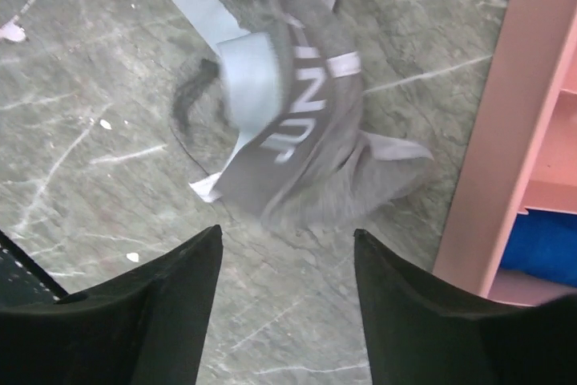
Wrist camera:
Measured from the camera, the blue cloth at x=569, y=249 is 21cm away.
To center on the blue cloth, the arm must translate right.
